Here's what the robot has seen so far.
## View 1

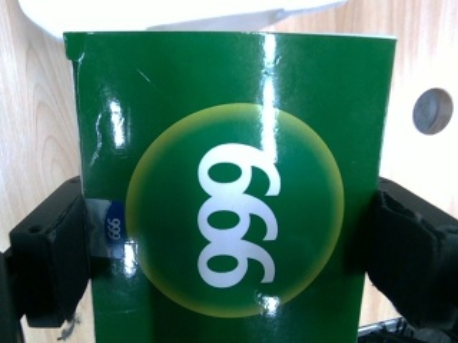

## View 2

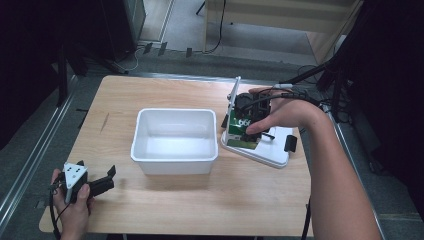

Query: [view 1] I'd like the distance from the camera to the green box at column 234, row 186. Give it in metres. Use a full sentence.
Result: The distance from the camera to the green box at column 234, row 186 comes out to 0.076 m.
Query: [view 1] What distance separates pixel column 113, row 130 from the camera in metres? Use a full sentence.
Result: From where the picture was taken, pixel column 113, row 130 is about 0.070 m away.
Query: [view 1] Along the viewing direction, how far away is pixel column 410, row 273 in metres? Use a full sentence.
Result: From where the picture was taken, pixel column 410, row 273 is about 0.075 m away.
